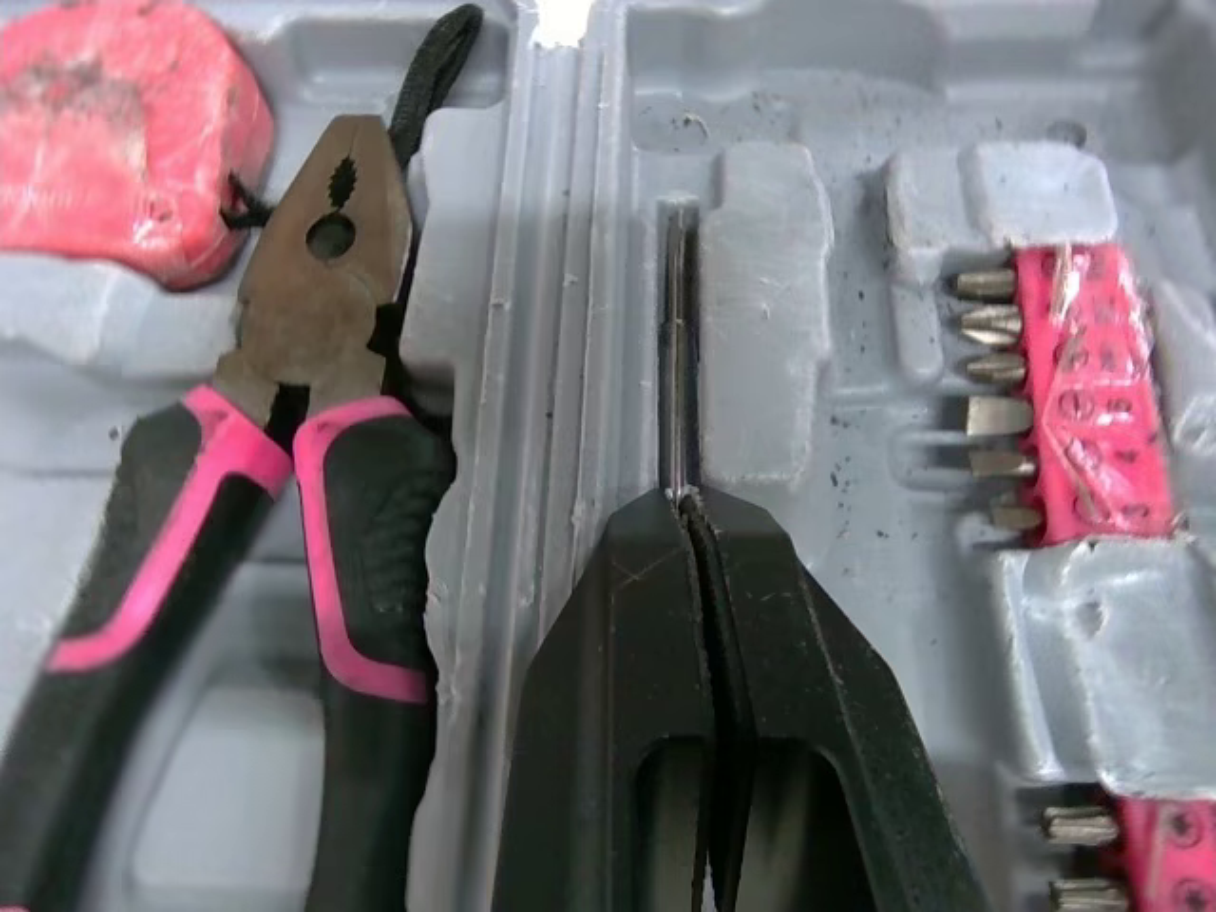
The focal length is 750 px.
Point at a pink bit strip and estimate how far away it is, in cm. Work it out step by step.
Pixel: (234, 447)
Edges: (124, 655), (246, 418)
Apparent size = √((246 − 124)² + (655 − 418)²) = 267 px
Actual size ≈ 3.6 cm
Depth = focal length × actual size ÷ apparent size = 750 × 3.6 ÷ 267 = 10.1 cm
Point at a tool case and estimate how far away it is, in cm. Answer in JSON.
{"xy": [867, 151], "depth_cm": 13.6}
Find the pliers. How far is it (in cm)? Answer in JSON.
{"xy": [297, 398], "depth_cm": 11.7}
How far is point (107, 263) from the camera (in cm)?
12.5
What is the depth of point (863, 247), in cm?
12.6
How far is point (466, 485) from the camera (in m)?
0.109
